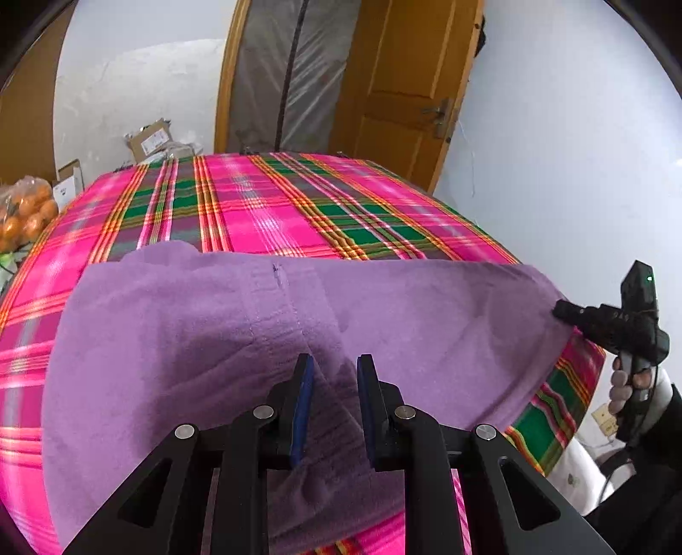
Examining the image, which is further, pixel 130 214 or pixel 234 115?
pixel 234 115

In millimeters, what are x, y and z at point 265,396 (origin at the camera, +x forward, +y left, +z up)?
(113, 35, -48)

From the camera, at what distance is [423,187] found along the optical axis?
1013 mm

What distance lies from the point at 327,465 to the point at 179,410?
74mm

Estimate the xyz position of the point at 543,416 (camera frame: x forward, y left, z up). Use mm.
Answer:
(147, -164, -99)

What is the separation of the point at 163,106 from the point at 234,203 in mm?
1154

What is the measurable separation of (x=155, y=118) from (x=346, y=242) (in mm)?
1308

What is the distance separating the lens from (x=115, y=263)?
0.148 m

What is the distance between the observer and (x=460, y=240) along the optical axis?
364 mm

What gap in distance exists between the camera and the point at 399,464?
6.3cm

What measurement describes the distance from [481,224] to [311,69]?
1.433 m

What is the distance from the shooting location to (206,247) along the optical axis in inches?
9.15

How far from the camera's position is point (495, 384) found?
163mm

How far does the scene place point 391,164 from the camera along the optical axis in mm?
1167

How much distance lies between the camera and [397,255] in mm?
283

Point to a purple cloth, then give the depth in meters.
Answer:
[384, 325], 0.184 meters

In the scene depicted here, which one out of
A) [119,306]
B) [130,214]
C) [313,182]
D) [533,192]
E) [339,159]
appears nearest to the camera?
[119,306]

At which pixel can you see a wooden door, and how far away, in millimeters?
(405,86), 930 millimeters

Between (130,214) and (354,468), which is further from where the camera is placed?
(130,214)
